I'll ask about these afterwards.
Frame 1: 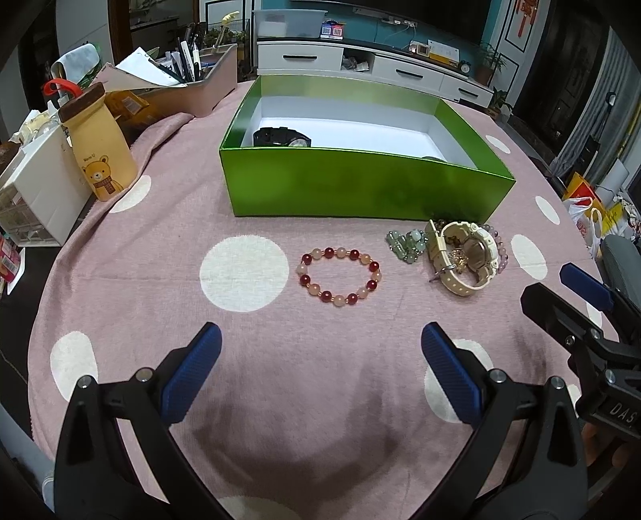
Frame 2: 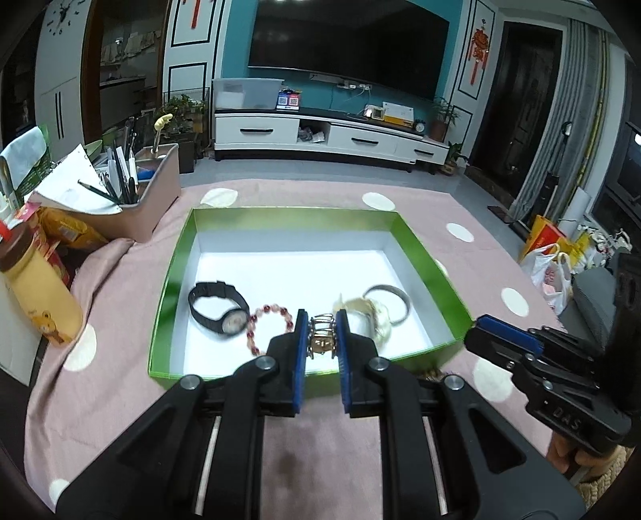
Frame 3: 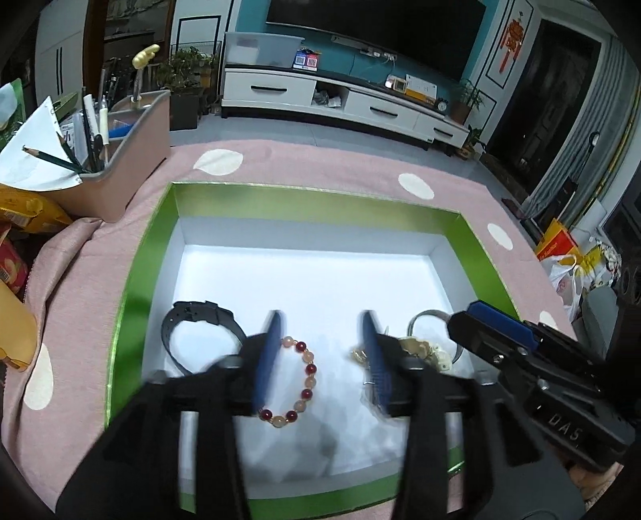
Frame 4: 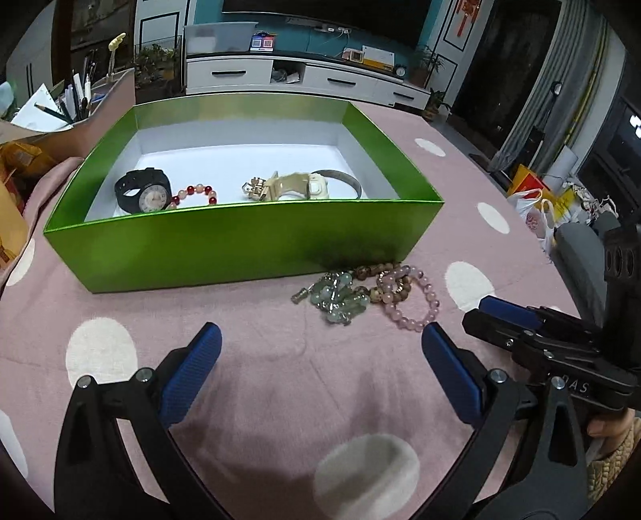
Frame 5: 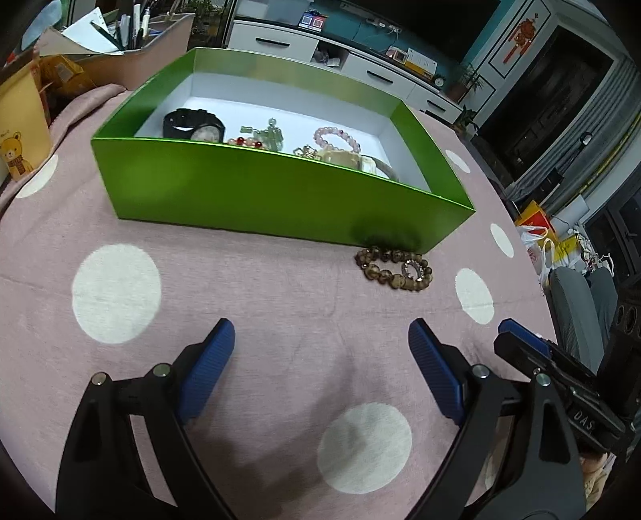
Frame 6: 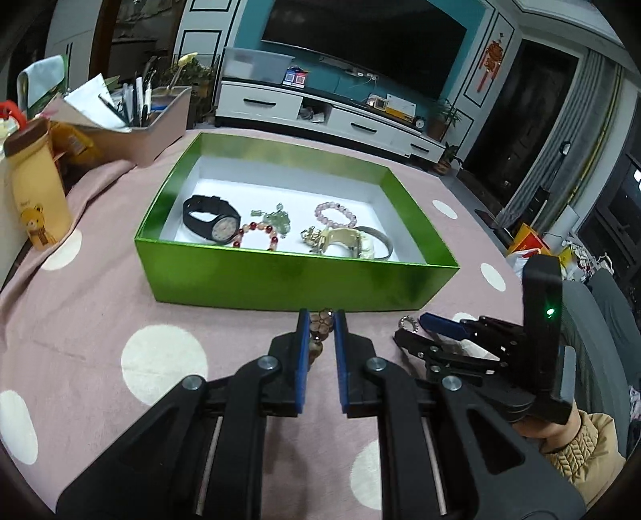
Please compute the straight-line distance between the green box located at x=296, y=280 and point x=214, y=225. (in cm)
10 centimeters
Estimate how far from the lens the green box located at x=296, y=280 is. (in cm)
18 centimeters
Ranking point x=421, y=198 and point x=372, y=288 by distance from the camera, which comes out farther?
point x=421, y=198
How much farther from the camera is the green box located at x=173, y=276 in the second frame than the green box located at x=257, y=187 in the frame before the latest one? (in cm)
6 centimeters
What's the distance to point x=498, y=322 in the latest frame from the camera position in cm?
20 centimeters
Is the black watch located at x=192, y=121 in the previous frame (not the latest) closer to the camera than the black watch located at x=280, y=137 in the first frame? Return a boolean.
true
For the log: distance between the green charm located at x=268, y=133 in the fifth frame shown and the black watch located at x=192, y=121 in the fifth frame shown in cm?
8 centimeters
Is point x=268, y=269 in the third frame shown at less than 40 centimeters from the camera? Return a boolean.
true
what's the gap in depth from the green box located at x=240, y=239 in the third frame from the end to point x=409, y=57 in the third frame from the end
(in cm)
151 centimeters
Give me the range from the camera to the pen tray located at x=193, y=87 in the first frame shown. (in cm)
28 centimeters
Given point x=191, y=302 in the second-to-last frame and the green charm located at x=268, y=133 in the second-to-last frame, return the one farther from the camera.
the green charm located at x=268, y=133 in the second-to-last frame
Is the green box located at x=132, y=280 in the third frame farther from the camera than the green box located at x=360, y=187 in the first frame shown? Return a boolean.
false
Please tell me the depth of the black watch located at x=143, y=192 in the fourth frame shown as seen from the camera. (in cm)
16 centimeters
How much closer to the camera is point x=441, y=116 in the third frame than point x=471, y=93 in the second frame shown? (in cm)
24 centimeters
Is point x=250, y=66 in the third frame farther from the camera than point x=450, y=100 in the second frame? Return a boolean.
false
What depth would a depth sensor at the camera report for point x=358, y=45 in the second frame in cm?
141 centimeters
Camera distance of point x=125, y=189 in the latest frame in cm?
25 centimeters
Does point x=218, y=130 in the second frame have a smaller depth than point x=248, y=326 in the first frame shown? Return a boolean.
false
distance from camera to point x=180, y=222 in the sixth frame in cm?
23 centimeters
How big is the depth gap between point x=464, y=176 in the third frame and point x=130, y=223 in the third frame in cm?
156 centimeters
